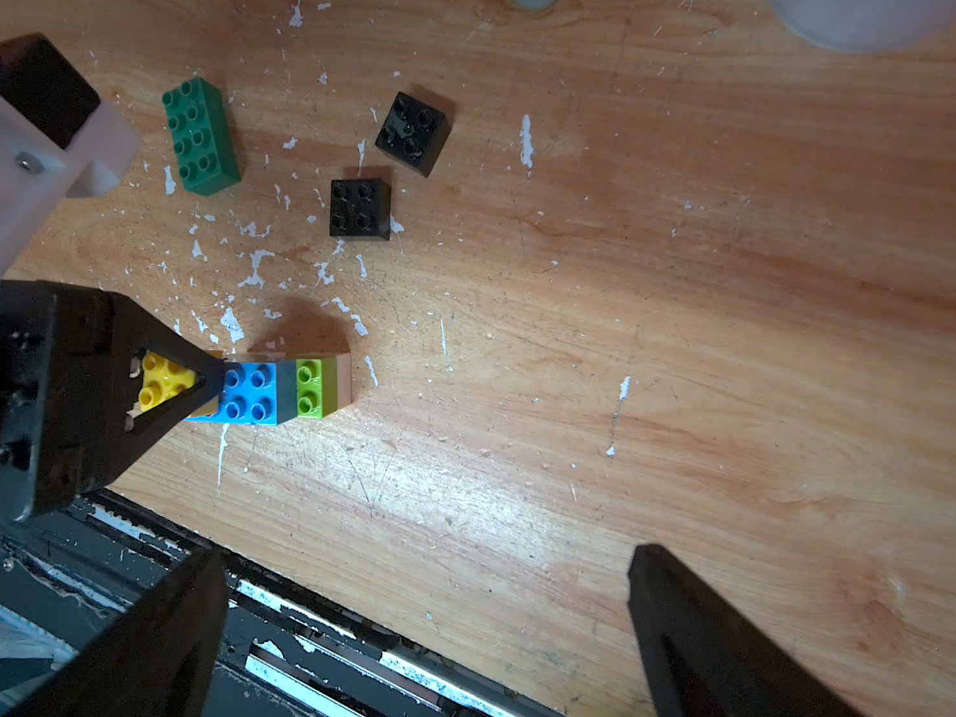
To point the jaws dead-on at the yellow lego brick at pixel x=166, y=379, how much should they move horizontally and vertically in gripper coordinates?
left 0.129 m, down 0.030 m

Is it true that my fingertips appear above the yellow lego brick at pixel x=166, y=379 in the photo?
no

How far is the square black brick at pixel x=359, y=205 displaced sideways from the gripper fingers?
left 0.042 m

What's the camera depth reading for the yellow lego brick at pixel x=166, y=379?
0.212 m

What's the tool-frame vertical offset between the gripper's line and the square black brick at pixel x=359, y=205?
up 0.031 m

